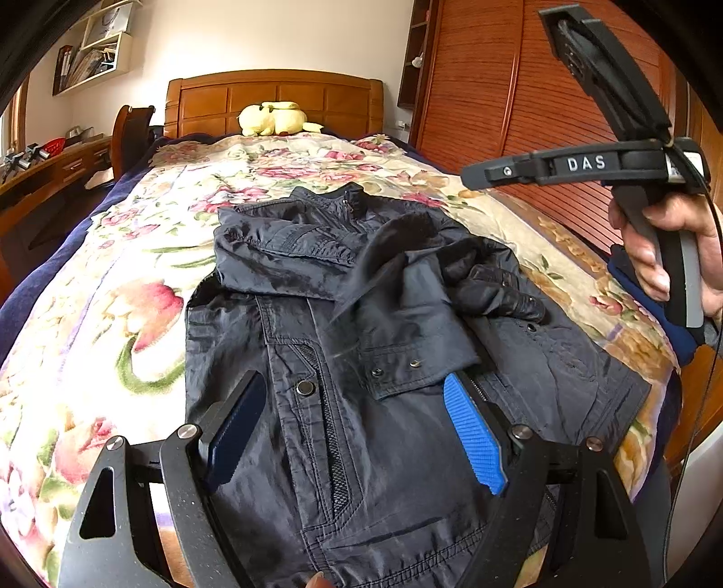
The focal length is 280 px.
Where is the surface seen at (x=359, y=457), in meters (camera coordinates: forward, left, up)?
(0.174, -0.004, -0.107)

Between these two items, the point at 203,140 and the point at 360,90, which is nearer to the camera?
the point at 203,140

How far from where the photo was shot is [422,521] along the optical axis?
13.2cm

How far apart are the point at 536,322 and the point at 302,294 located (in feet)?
1.041

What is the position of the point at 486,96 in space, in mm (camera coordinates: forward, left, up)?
(896, -602, 940)

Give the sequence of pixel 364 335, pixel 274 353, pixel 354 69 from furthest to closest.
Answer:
pixel 354 69 > pixel 364 335 > pixel 274 353

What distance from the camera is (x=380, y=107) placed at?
153.8 centimetres

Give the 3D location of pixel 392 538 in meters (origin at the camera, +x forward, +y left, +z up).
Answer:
(0.124, -0.023, -0.142)

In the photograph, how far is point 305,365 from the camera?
241 millimetres

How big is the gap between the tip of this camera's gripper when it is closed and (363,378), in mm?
107

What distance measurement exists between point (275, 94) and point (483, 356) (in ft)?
5.841

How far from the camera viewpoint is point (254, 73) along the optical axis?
1.178 metres

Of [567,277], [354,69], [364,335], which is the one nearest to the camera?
[364,335]

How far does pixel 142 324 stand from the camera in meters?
0.258

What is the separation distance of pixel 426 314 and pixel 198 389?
22.6 cm

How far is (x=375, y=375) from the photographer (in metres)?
0.236

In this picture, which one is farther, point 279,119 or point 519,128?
point 279,119

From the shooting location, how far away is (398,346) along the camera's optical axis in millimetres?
267

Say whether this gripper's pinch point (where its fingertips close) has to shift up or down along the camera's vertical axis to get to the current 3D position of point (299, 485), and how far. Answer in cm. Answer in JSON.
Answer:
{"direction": "down", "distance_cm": 8.5}

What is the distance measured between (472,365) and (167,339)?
319 mm

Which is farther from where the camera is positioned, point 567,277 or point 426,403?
point 567,277

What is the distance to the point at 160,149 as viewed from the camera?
39.60 inches

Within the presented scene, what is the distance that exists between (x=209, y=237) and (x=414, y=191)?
1.946 feet

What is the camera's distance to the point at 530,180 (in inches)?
5.23

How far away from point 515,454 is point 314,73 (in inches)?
76.97

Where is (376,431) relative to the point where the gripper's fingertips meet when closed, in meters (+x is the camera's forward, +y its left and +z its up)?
(0.061, -0.017, -0.060)

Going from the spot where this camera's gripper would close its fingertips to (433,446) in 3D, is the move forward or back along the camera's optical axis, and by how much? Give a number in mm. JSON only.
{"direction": "forward", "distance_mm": 49}
